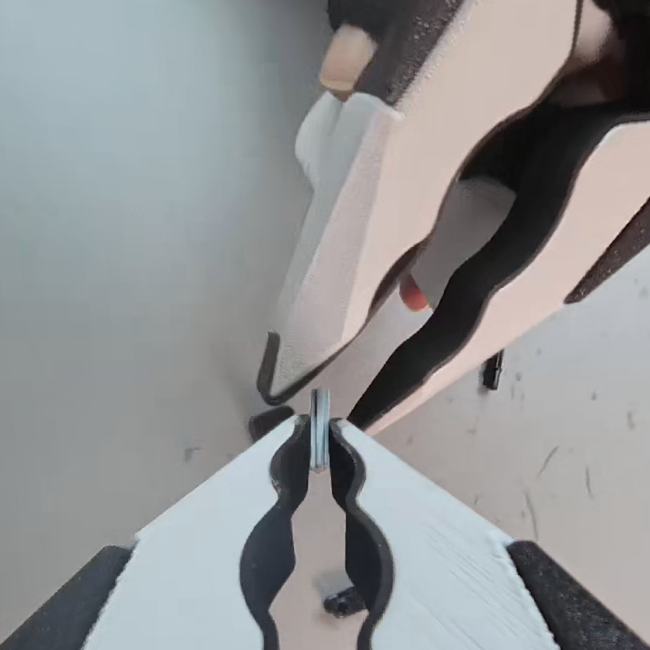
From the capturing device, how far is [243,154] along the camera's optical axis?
233 millimetres

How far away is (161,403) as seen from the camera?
20.6 centimetres

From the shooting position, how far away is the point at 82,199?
0.690 ft

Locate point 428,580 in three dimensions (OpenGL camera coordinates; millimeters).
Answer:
(15, -36, -83)

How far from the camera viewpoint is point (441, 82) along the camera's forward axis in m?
0.129

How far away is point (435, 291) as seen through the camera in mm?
178

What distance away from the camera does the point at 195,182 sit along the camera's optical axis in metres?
0.225

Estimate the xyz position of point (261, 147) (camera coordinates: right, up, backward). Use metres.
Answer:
(-0.022, 0.056, -0.236)

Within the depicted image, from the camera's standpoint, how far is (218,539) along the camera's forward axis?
0.300ft

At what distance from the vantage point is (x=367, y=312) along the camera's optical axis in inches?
5.56

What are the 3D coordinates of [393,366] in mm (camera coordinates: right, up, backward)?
(17, -12, -162)

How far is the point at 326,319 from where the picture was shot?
0.462 ft
